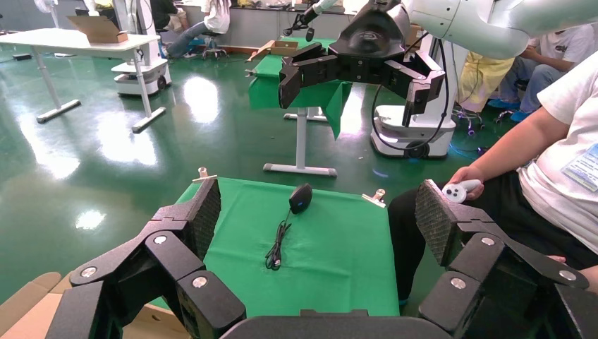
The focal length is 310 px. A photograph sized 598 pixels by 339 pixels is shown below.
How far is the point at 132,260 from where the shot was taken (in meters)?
0.100

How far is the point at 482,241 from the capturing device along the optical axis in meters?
0.103

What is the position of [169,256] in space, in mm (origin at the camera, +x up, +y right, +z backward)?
(-26, -41, -96)

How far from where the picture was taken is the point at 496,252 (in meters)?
0.097

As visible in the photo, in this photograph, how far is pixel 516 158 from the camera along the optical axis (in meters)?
0.656

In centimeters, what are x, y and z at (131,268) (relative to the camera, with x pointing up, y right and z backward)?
(-3.1, -5.4, -9.8)

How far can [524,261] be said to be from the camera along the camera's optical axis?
9.8 cm

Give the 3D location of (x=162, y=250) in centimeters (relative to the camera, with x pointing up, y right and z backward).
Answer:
(-2.5, -4.4, -9.9)

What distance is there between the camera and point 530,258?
3.89 inches

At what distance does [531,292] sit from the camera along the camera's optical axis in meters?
0.094

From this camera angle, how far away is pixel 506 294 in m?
0.100

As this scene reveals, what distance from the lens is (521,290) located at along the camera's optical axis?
0.316 feet
